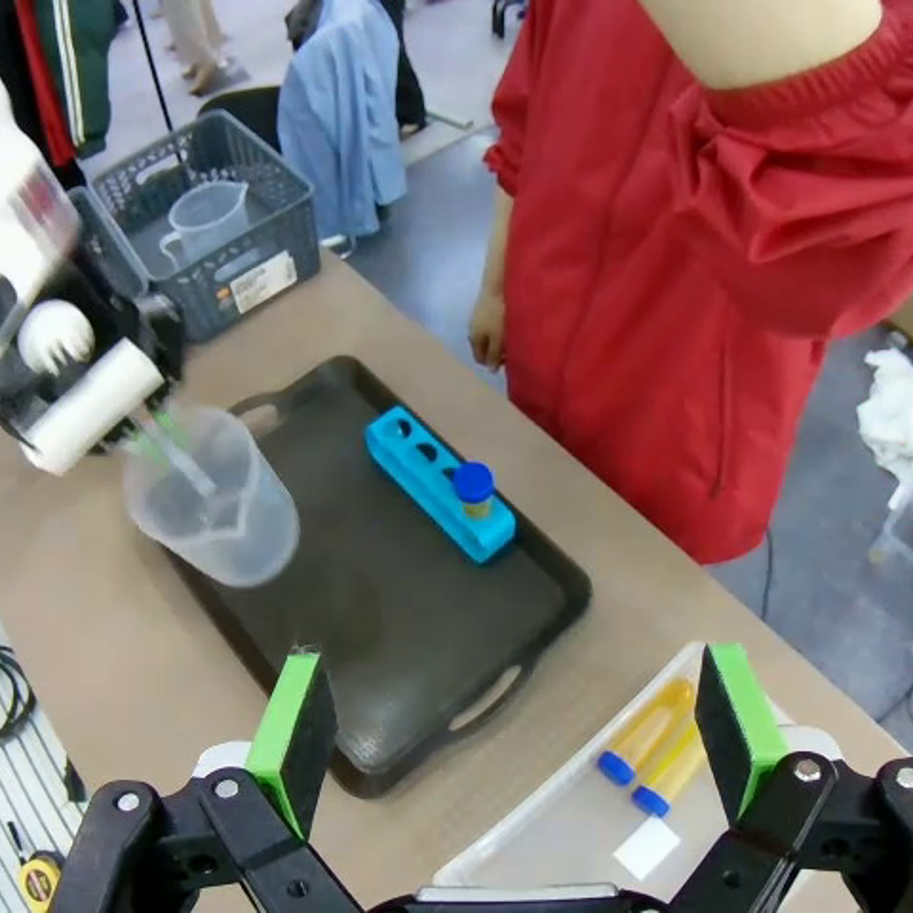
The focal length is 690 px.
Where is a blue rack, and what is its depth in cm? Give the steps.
Location: (404, 447)
Endpoints: (377, 420), (503, 547)
Size in the image = sqrt((503 - 377)^2 + (547 - 420)^2) = 179 px
Physical size: about 17.4 cm
Distance = focal length * physical size / size in the image = 690 * 17.4 / 179 = 67.1 cm
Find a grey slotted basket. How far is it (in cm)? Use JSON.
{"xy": [213, 147], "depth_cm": 88.1}
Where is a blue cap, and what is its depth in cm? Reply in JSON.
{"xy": [472, 476], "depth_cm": 56.8}
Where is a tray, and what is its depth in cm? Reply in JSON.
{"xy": [430, 636], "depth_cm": 61.3}
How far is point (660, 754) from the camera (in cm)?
54.0
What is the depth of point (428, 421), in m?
0.730
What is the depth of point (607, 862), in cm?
51.4
